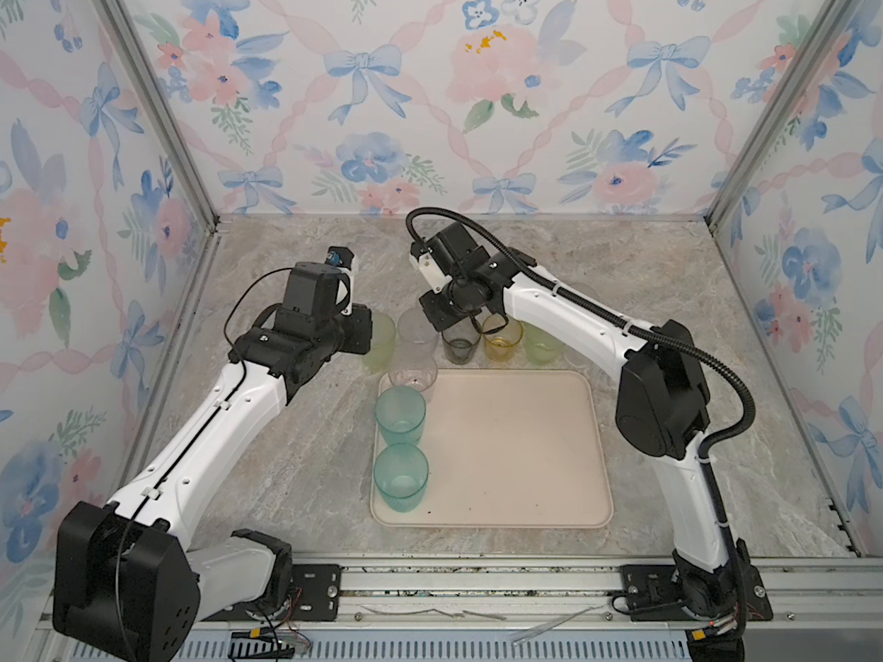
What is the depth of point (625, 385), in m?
0.547
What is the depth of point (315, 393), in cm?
96.2
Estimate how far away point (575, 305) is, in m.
0.617
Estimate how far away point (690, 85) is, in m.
1.031
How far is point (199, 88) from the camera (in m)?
1.026
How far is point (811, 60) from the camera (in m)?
0.951
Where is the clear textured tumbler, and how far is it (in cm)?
(417, 368), 95.6 cm
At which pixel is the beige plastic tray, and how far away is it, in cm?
(524, 450), 89.0 cm
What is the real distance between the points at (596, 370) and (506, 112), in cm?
54.3
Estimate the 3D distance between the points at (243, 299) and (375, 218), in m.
0.632
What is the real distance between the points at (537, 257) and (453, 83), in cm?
41.5
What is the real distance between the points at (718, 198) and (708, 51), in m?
0.389
